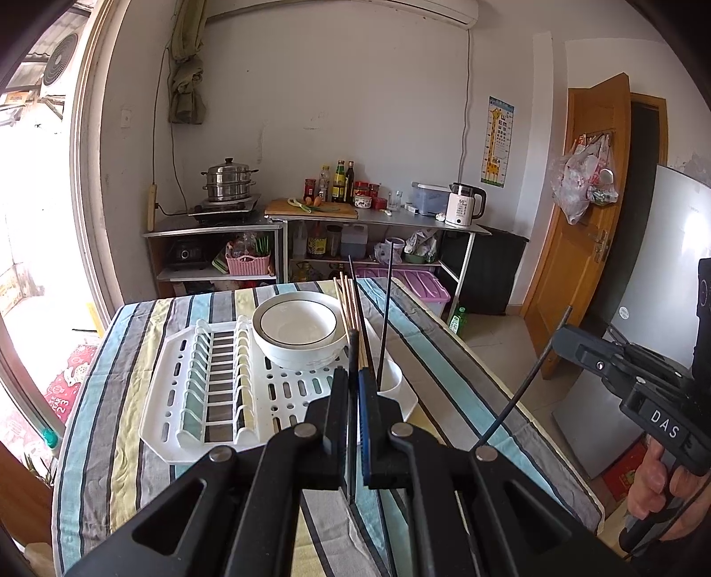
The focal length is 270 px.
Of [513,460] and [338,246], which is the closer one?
[513,460]

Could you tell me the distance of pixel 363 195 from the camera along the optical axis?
58.94 inches

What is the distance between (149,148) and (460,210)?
5.324 ft

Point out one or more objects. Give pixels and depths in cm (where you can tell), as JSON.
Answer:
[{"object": "white dish rack", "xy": [177, 399], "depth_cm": 31.8}, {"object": "black chopstick", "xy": [353, 344], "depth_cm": 14.0}, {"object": "wooden door", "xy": [582, 231]}, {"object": "striped table", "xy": [133, 444]}, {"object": "white bowl", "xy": [302, 329], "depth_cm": 43.2}, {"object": "fridge", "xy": [657, 266]}]

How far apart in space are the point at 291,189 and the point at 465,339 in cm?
145.4

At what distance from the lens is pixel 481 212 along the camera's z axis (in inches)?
50.83

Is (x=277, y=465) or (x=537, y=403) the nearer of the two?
(x=277, y=465)

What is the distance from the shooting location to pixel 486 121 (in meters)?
1.402

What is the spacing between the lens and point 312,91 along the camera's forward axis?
121.8 centimetres

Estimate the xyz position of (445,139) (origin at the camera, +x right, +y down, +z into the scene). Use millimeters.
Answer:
(613, -1078, 1464)

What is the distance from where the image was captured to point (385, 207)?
153.3 centimetres

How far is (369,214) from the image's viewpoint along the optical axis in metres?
1.362

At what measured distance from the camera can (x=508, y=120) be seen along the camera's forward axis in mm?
1399

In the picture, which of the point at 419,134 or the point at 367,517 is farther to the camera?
the point at 419,134

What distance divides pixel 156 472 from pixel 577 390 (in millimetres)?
1525

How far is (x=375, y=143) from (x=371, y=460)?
5.616ft

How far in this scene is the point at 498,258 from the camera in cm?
175.1

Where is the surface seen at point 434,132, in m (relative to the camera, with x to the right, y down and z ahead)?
(0.531, -1.100, 1.434)
